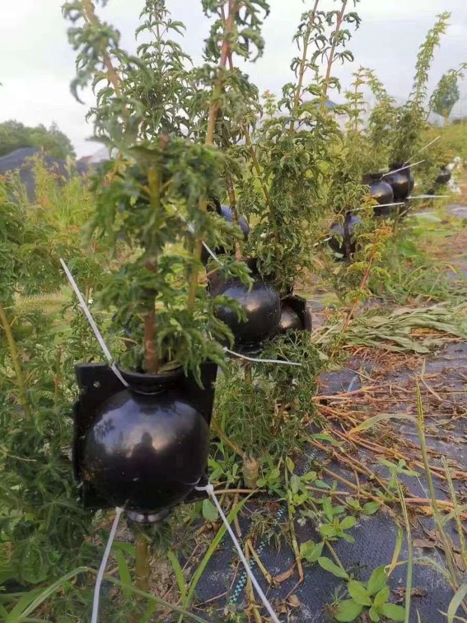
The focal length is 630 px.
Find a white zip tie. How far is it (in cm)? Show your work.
Pixel: (93, 324)
Edge pixels: (59, 258), (124, 386)
Size in the image = sqrt((124 - 59)**2 + (386 - 258)**2) = 144 px
True size ~ 9.0 cm
Depth = focal length * true size / size in the image = 630 * 9.0 / 144 = 39.4 cm
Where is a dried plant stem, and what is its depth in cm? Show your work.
Pixel: (432, 493)
Edge pixels: (418, 383), (455, 588)
Size in the image = sqrt((455 - 418)**2 + (588 - 383)**2) = 208 px
True size ~ 16.0 cm
Depth = focal length * true size / size in the image = 630 * 16.0 / 208 = 48.5 cm
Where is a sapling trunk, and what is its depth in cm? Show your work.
Pixel: (151, 294)
Edge pixels: (149, 372), (153, 167)
Size in the image = sqrt((153 - 149)**2 + (372 - 167)**2) = 205 px
True size ~ 12.3 cm
Depth = focal length * true size / size in the image = 630 * 12.3 / 205 = 37.8 cm
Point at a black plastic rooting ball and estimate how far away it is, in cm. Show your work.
Pixel: (140, 442)
Edge pixels: (113, 507), (179, 368)
Size in the image = sqrt((179 - 113)**2 + (507 - 368)**2) = 154 px
True size ~ 9.3 cm
Depth = focal length * true size / size in the image = 630 * 9.3 / 154 = 38.0 cm
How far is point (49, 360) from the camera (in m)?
0.450
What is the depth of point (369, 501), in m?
0.639
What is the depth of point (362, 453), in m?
0.723
